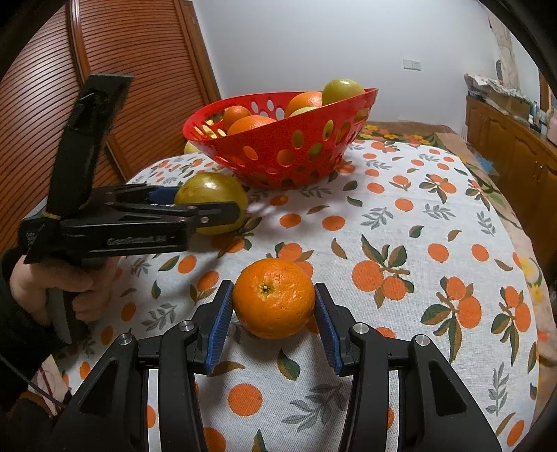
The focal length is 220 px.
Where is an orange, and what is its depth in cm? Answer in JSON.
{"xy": [273, 295], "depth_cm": 9.9}
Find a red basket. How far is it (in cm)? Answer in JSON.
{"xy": [295, 151], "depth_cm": 17.4}
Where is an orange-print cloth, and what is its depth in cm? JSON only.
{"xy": [405, 248], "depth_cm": 15.2}
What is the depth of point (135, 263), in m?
0.207
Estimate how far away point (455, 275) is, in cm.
11.9
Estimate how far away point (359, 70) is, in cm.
141.1
